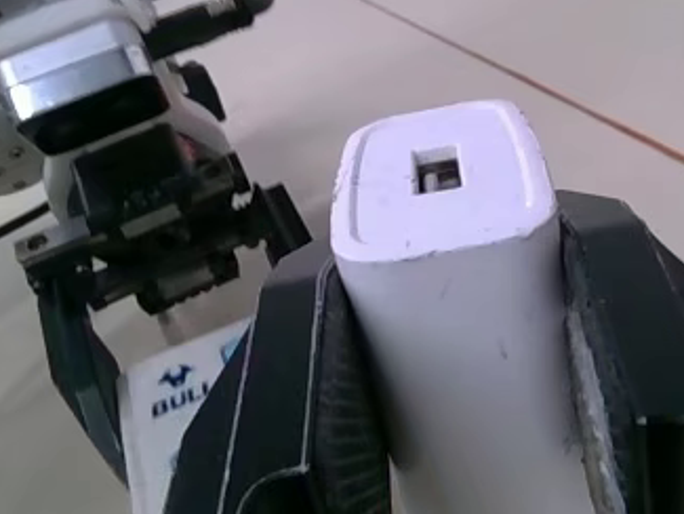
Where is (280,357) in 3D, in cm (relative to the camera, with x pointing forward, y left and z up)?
(7.2, 0.5, -0.9)

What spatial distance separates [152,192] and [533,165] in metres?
0.207

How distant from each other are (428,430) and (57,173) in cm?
22.2

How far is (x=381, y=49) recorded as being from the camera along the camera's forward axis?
0.485m

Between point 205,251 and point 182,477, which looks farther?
point 205,251

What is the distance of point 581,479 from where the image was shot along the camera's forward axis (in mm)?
88

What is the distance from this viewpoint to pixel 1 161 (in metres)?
0.309

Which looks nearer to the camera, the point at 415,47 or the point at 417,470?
the point at 417,470

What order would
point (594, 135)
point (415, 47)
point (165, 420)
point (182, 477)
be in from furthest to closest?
1. point (415, 47)
2. point (594, 135)
3. point (165, 420)
4. point (182, 477)

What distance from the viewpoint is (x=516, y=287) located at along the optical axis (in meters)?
0.078

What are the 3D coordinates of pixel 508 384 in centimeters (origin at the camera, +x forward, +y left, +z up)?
(8.2, -1.6, -1.2)

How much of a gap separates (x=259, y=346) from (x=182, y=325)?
260mm

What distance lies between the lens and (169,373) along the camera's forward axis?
10.06 inches

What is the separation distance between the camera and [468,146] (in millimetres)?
89

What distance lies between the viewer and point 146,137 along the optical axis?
0.277 meters

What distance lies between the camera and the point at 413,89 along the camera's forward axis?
43.1 cm

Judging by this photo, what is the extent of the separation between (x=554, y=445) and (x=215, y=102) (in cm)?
26.5

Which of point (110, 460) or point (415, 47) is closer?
point (110, 460)

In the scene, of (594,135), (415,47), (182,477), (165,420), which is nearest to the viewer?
(182,477)

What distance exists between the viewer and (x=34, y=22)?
0.247 m

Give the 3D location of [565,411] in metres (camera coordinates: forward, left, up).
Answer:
(0.085, -0.023, -0.016)

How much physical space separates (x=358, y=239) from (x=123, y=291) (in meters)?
0.217

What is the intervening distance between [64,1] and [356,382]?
0.697 feet
